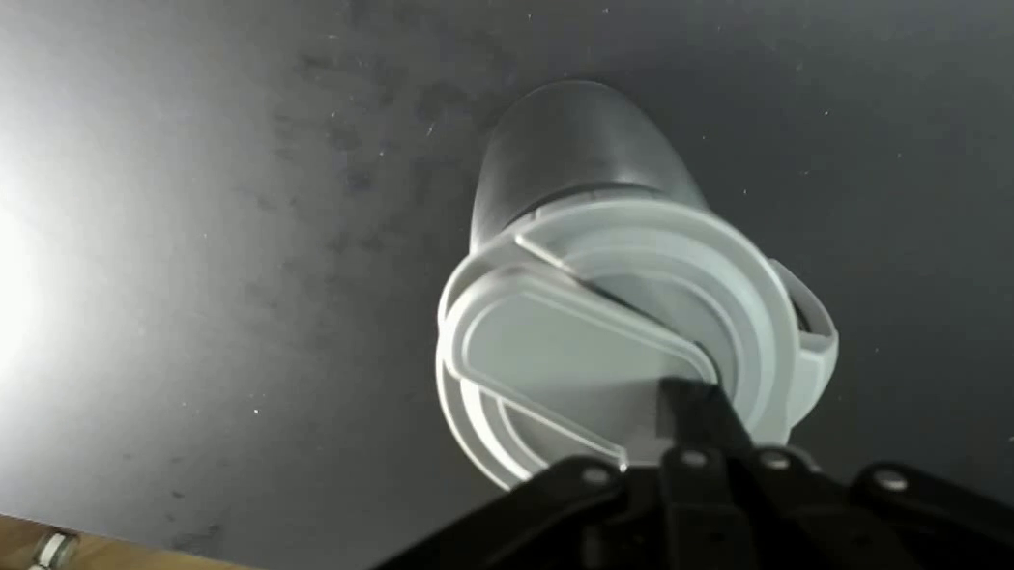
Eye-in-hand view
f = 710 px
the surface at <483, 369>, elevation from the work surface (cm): 23.9
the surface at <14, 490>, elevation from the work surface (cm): 0.0
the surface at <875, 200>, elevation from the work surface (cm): 0.0
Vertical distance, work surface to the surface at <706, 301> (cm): 23.8
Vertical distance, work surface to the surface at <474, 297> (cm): 23.8
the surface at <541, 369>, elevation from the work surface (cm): 23.9
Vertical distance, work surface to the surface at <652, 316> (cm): 23.8
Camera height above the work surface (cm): 38.6
